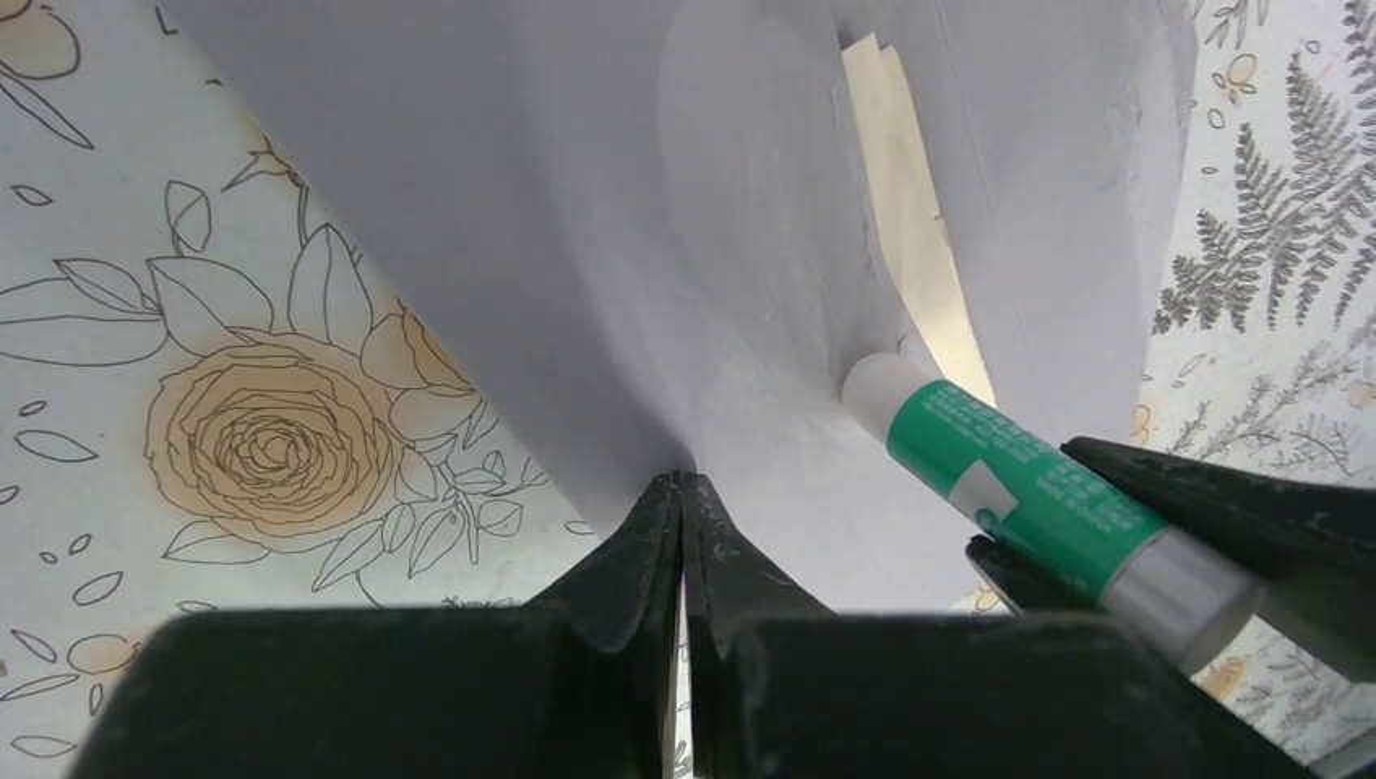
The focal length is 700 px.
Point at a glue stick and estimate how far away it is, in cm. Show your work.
Pixel: (1039, 502)
Endpoints: (854, 369), (1236, 636)
Span in pixels = sqrt((1236 - 854)^2 + (636 - 369)^2) = 466 px
Actual span ≈ 7.7 cm
Distance = focal length * actual span / span in pixels = 700 * 7.7 / 466 = 11.6 cm
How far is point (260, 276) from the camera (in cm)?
10.9
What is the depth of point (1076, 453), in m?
0.121
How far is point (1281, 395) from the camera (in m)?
0.219
